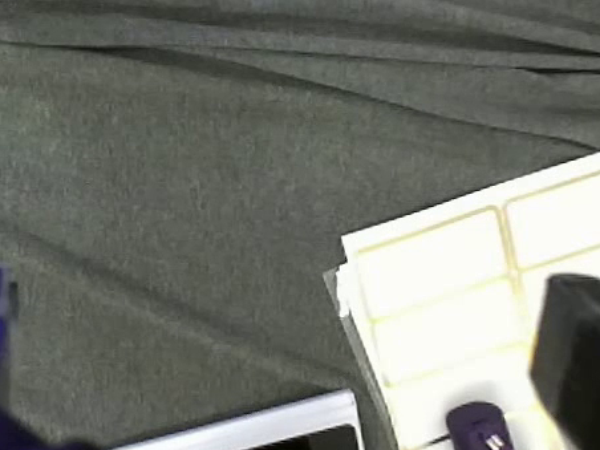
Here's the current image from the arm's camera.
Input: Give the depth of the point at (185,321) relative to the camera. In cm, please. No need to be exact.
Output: 65 centimeters.
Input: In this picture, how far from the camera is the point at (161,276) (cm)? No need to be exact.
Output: 64 centimeters.
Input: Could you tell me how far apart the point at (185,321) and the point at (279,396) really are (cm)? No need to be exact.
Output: 9 centimeters.
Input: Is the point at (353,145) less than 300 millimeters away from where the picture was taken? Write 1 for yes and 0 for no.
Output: 0
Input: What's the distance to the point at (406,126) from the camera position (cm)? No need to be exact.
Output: 67 centimeters.
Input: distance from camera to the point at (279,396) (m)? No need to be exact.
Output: 0.69 meters.
